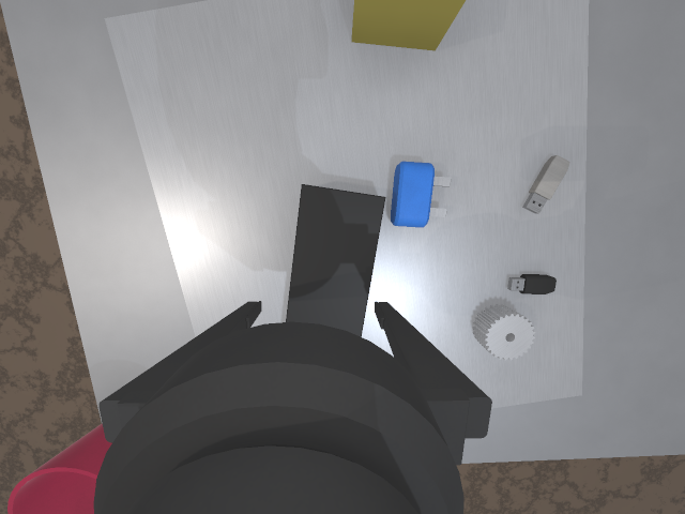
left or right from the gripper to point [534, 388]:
right
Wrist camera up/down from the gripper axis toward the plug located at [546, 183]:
up
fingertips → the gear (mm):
146
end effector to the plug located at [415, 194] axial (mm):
20
